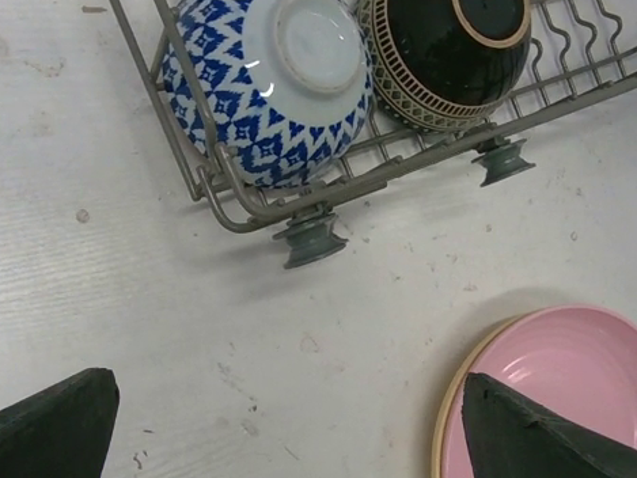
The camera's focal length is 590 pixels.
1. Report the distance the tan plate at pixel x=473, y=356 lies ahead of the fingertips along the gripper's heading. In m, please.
0.133
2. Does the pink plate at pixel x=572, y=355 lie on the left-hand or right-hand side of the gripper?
right
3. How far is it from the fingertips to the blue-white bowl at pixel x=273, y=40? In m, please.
0.186
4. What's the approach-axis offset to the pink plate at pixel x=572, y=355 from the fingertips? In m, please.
0.157
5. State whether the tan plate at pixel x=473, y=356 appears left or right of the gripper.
right
